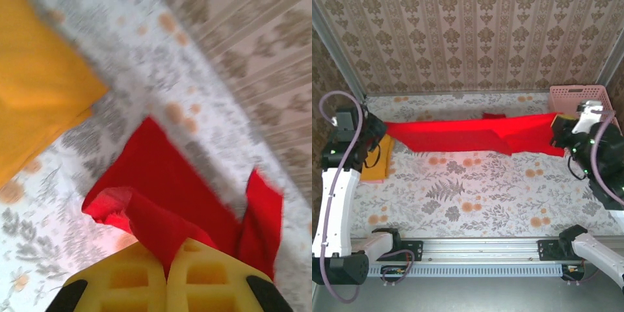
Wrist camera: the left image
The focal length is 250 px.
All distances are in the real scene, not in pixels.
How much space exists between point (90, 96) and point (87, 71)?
0.103ft

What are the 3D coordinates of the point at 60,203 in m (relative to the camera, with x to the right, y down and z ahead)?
(-0.125, 0.061, 0.331)

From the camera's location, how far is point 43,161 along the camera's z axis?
329mm

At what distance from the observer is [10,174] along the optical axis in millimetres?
256

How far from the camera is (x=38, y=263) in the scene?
1.005 ft

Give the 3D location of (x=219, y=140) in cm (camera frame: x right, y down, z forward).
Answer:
(13.1, -3.2, 51.4)

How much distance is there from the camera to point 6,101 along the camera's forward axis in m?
0.264

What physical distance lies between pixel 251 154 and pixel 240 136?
0.050 metres

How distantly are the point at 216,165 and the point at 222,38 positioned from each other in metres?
0.264

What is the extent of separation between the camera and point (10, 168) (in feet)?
0.839

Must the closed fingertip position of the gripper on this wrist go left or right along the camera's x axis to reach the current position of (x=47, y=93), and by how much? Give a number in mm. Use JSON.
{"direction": "left", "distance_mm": 125}

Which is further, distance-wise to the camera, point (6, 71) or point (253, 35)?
point (253, 35)

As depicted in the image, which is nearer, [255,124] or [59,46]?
[59,46]

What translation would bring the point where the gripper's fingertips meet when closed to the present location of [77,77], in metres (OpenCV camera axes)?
(-0.098, -0.129, 0.210)

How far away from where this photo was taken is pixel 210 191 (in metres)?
0.475

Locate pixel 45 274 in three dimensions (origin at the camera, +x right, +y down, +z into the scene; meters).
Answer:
(-0.134, 0.145, 0.308)

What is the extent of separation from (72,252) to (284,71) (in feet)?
1.623

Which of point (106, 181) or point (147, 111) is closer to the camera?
point (106, 181)

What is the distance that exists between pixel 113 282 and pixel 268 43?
1.730 feet

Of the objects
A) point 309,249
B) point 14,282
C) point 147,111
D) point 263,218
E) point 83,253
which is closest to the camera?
point 14,282

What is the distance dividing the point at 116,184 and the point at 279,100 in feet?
1.322

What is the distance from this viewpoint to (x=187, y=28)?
20.80 inches

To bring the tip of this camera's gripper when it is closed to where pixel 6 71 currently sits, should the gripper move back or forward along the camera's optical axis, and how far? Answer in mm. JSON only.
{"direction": "forward", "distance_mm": 169}

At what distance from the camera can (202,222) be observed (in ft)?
1.481

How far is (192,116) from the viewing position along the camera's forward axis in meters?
0.484

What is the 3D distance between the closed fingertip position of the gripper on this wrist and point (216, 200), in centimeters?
40.4

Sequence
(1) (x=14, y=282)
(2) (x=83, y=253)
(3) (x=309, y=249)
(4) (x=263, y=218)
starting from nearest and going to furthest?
1. (1) (x=14, y=282)
2. (2) (x=83, y=253)
3. (4) (x=263, y=218)
4. (3) (x=309, y=249)
